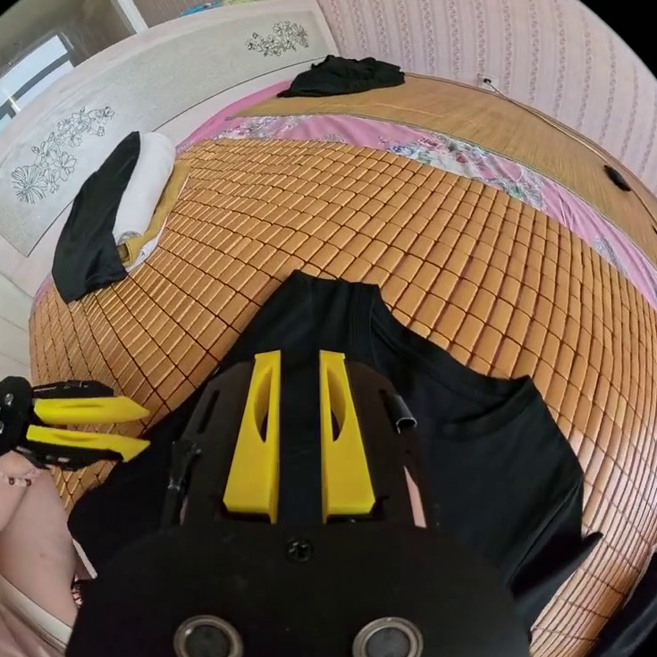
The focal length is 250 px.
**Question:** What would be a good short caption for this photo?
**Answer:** Yellow-tipped grippers over a black shirt

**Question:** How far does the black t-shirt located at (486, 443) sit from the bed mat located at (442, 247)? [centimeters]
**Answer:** 25.8 centimetres.

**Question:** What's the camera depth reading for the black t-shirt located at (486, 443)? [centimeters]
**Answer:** 20.9 centimetres.

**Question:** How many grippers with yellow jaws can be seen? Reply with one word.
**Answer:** Two

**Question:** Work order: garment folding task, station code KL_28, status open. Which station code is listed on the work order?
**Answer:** The station code is KL_28.

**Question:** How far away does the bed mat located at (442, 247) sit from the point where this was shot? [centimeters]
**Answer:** 33.2 centimetres.

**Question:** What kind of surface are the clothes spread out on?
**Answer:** A tan tiled mat on a bed

